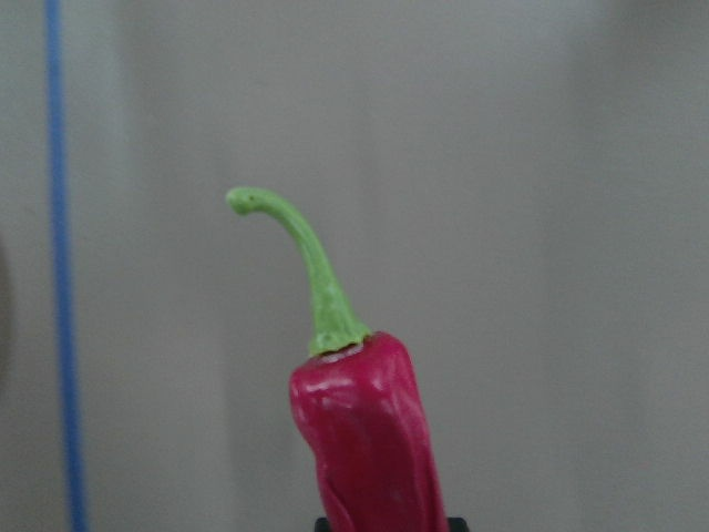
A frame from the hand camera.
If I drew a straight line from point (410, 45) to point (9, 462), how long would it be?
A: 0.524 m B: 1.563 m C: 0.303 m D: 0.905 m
C
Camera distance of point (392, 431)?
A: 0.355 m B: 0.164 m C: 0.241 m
B
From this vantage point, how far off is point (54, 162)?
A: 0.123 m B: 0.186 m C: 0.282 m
C
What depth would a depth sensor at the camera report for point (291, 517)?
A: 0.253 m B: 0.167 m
A
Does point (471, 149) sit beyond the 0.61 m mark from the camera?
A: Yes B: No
B
